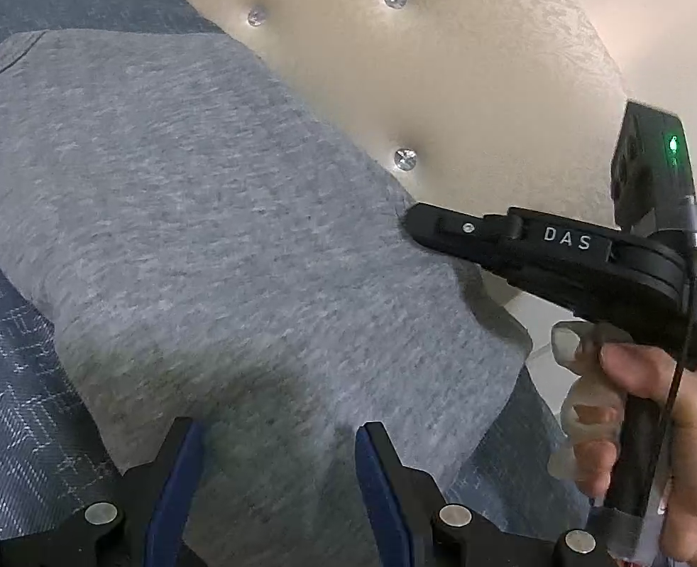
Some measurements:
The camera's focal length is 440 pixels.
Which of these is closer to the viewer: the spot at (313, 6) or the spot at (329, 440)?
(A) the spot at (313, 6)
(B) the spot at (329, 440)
B
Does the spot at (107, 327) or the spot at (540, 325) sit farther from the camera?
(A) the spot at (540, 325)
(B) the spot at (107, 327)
A
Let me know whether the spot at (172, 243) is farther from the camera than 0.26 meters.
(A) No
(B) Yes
A
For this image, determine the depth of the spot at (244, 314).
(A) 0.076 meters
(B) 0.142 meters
B
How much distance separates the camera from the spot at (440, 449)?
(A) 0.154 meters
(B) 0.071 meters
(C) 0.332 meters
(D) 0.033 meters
A
